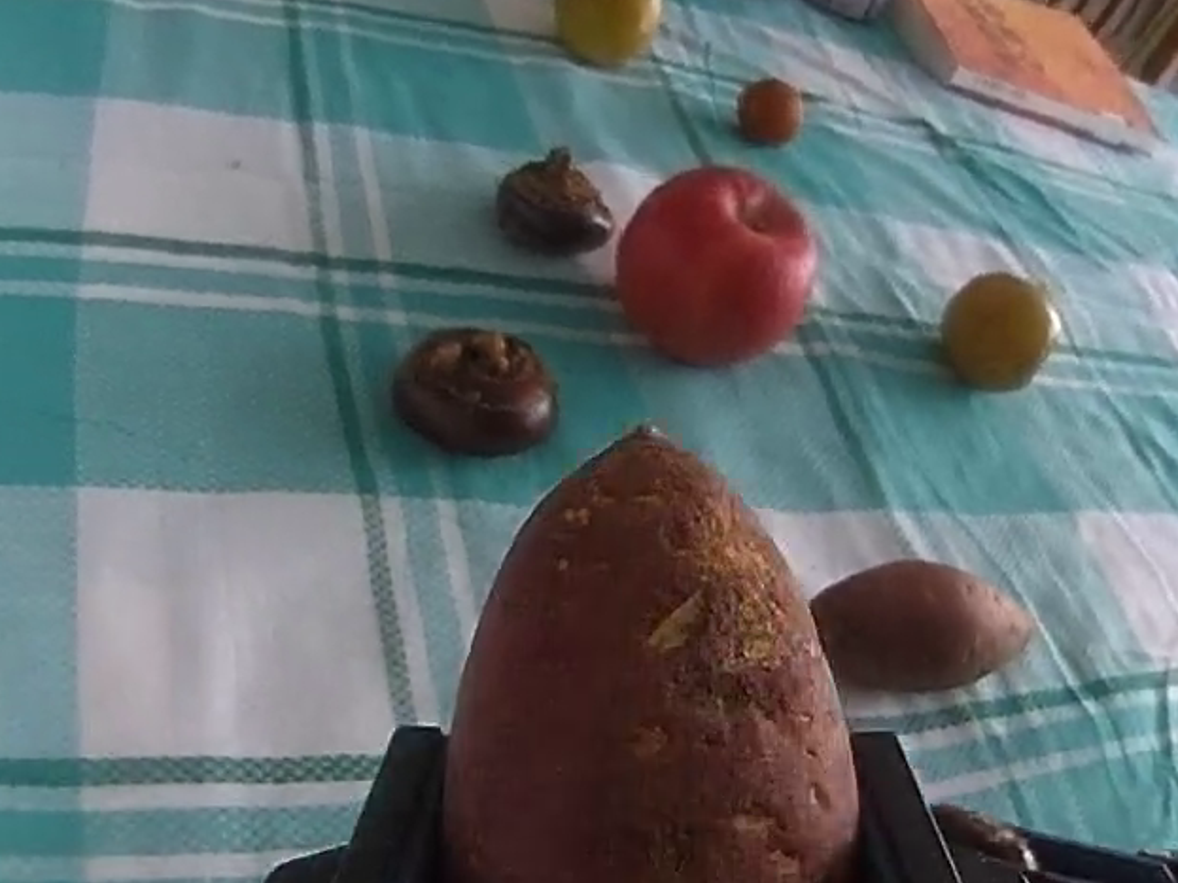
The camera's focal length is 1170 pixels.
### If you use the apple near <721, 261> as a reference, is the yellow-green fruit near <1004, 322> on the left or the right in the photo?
right

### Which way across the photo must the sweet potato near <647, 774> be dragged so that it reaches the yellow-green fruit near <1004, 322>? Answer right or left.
right

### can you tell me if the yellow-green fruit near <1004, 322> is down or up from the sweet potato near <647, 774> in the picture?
up

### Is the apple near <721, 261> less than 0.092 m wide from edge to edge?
yep

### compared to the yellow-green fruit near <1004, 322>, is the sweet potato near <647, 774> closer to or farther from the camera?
closer

